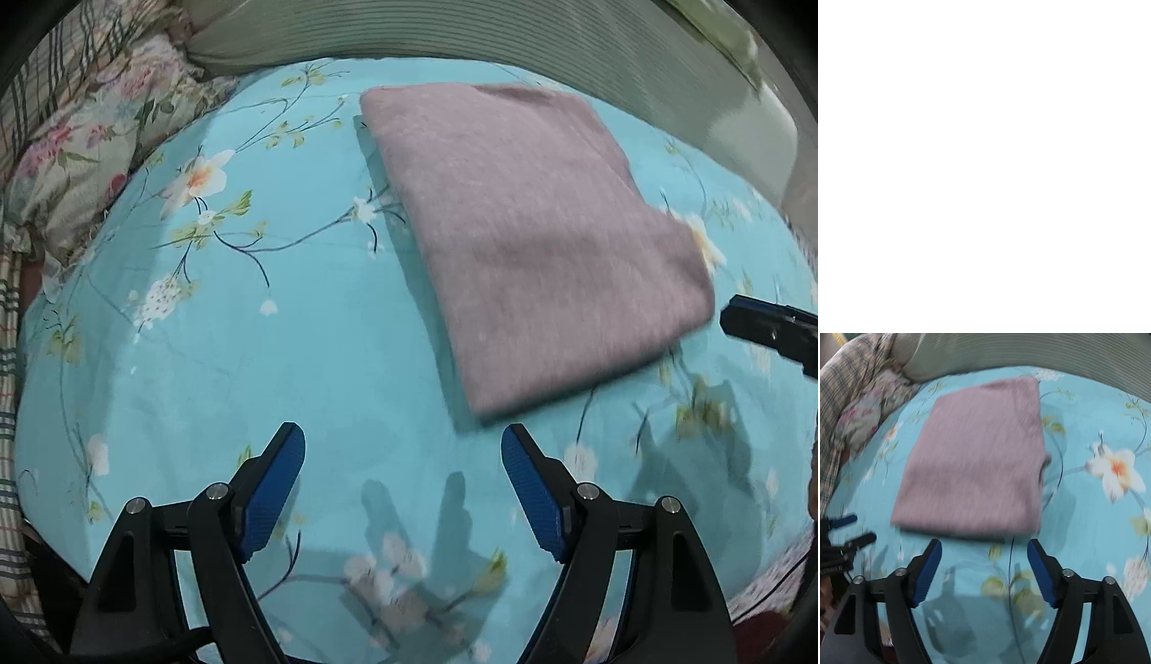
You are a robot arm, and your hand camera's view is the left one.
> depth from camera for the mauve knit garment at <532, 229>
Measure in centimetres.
17.0
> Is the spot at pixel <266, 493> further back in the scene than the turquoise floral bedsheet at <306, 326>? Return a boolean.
false
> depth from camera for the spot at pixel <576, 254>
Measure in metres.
0.173
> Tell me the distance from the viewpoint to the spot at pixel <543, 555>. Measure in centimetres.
13.1
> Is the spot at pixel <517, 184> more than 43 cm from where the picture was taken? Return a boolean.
false
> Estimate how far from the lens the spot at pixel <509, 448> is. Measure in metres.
0.103
